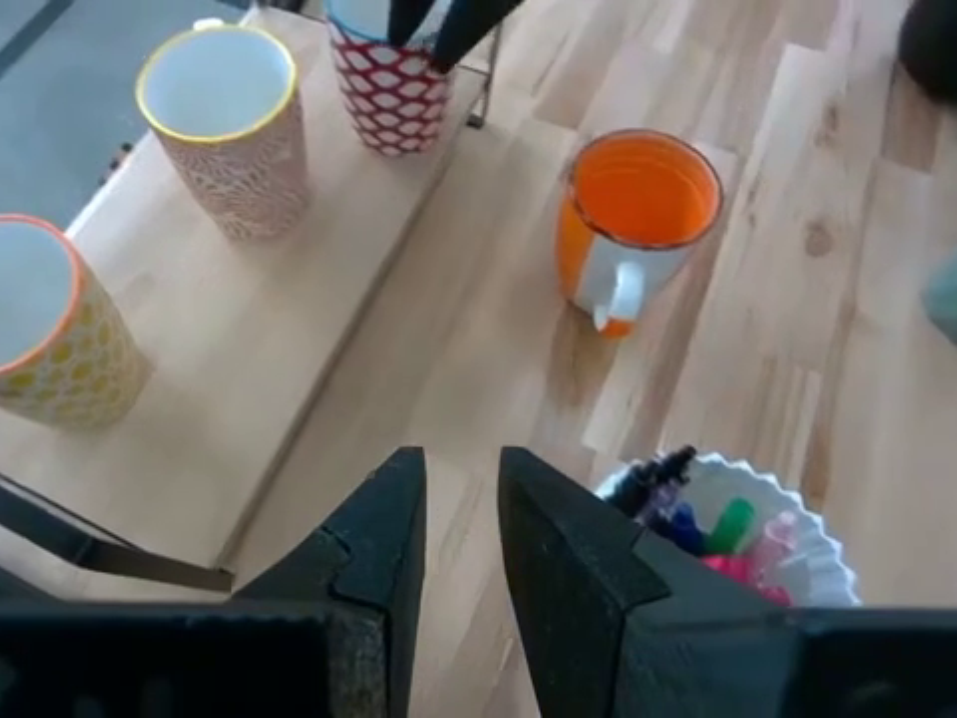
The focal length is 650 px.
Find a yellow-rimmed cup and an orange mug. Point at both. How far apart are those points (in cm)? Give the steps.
Yellow-rimmed cup: pixel (218, 82), depth ~ 37.1 cm
Orange mug: pixel (642, 200), depth ~ 40.5 cm
Offset across the image ~ 26.4 cm
Depth offset = 40.5 - 37.1 = 3.4 cm
Total distance = sqrt(offset across the image**2 + depth offset**2) = sqrt(26.4**2 + 3.4**2) = 26.6 cm
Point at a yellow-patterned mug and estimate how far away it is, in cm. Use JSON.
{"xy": [4, 320], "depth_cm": 31.2}
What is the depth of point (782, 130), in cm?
51.7
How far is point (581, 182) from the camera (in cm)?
38.3
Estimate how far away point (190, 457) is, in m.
0.37
